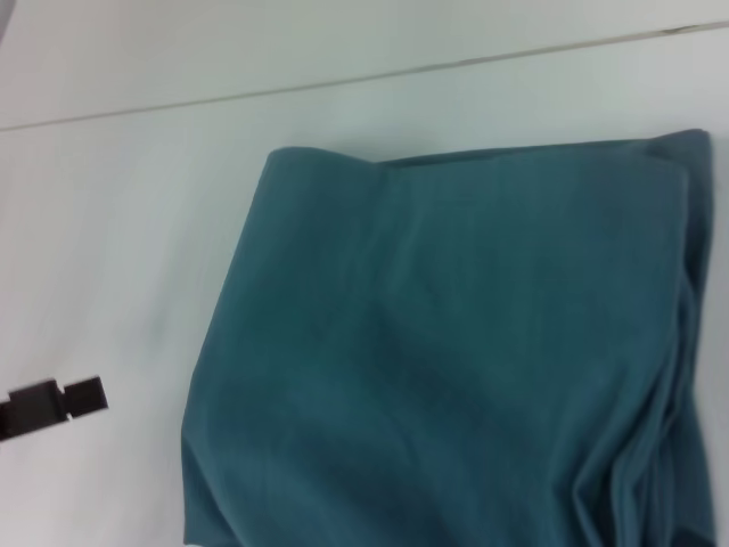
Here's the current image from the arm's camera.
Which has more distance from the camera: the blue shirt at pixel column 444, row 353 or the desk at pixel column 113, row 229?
the desk
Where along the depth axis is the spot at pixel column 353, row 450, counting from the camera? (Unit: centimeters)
31.3 cm
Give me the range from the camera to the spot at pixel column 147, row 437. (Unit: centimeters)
42.7 cm
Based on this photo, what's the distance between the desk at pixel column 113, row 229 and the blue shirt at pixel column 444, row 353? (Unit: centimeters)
31.4 cm
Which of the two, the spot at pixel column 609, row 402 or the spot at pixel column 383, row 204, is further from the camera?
the spot at pixel column 383, row 204
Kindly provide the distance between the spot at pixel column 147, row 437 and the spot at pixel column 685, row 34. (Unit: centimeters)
37.0 cm
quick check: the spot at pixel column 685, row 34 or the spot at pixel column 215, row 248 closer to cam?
the spot at pixel column 685, row 34
